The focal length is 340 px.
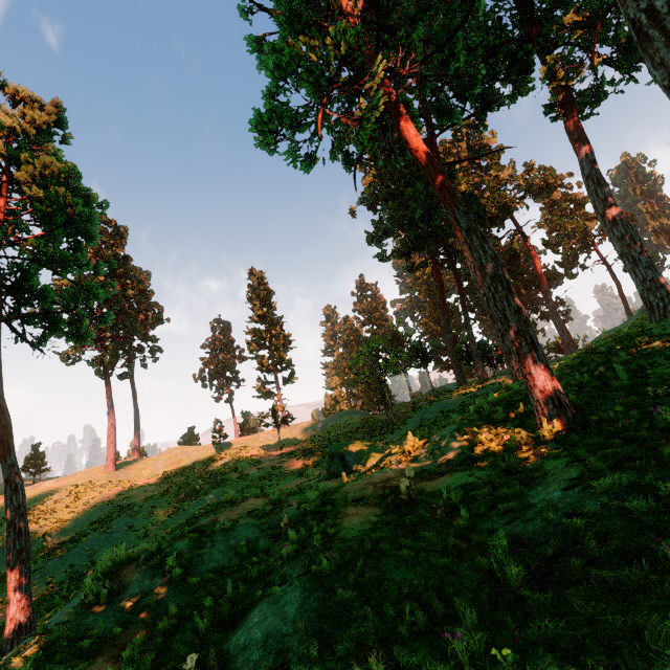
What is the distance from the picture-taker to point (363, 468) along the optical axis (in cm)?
1345

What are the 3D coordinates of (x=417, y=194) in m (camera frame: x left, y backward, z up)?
(-5.94, -24.20, 10.17)

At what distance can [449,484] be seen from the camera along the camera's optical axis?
23.3 feet

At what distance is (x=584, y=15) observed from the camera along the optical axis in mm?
15805

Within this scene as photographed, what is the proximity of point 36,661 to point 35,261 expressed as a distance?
15.3m

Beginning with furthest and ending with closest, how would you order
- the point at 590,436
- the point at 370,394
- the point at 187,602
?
the point at 370,394 → the point at 187,602 → the point at 590,436

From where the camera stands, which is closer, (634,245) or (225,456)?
(634,245)

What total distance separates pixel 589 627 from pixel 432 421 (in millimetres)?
16184

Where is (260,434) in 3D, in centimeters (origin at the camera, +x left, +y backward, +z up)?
(969, -4338, -1294)

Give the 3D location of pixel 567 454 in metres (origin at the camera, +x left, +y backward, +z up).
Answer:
(-3.90, -5.61, -2.01)

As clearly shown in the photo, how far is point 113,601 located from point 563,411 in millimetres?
10616

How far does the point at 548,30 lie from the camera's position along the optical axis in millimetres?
16891

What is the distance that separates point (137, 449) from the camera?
4488 cm

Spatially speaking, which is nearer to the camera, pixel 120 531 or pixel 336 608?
pixel 336 608

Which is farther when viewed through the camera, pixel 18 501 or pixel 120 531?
pixel 120 531

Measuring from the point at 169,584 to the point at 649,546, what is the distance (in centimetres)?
891

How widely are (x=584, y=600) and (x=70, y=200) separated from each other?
19442 mm

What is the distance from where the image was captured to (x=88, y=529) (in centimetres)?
2050

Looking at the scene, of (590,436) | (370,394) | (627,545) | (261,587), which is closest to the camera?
(627,545)

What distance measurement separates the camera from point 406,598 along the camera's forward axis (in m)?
4.55

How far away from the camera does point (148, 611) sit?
707cm

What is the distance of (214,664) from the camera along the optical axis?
14.7 feet

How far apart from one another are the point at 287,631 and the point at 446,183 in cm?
994
